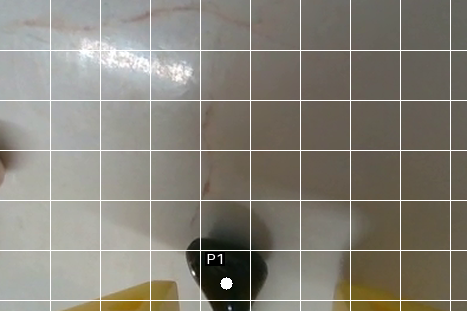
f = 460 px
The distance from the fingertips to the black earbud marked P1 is 10 mm.
